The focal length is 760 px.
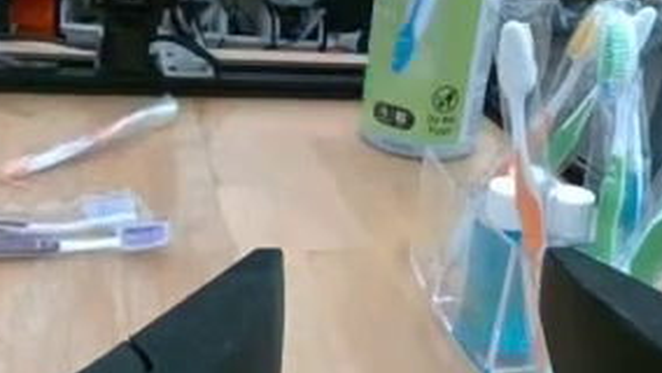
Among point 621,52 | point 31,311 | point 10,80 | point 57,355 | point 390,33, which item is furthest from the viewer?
point 10,80

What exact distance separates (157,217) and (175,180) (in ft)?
0.246

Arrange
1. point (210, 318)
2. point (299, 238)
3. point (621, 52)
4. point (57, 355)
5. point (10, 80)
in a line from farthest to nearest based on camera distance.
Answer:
1. point (10, 80)
2. point (299, 238)
3. point (57, 355)
4. point (621, 52)
5. point (210, 318)

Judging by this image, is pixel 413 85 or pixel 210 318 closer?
pixel 210 318

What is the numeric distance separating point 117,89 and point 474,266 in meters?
0.455

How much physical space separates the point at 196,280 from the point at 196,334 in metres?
0.374

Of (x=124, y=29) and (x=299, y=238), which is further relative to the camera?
(x=124, y=29)

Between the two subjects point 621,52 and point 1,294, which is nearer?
point 621,52

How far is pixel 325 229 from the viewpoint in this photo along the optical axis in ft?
1.700

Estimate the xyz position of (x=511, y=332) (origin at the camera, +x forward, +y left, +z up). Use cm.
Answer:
(37.9, -8.9, -7.2)

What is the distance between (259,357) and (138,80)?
2.216 feet

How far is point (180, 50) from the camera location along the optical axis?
2.498ft

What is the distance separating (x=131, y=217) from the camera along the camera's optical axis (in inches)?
19.09

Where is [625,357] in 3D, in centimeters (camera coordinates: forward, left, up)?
(8.1, -3.1, -1.8)

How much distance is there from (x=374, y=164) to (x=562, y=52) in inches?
13.63

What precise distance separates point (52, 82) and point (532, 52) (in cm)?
53.8

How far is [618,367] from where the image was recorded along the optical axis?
0.083 m

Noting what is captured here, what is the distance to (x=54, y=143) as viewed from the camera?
0.601 m

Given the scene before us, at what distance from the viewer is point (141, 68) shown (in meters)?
0.729

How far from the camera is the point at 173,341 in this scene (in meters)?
0.076

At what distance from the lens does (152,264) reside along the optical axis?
0.455 meters

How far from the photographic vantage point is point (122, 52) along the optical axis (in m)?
0.719

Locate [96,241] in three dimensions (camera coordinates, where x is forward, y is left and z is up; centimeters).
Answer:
(47.3, 14.5, -3.3)
